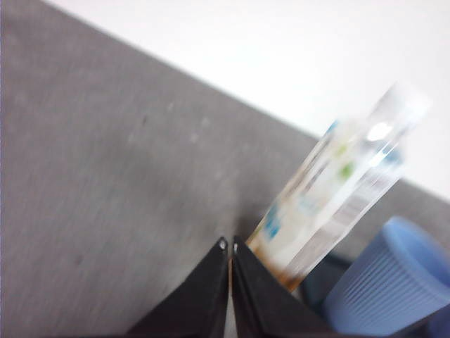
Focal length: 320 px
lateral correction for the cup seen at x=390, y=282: right
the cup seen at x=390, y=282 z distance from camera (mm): 283
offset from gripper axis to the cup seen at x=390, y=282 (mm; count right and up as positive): 140, -121
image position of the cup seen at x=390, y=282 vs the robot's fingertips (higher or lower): lower
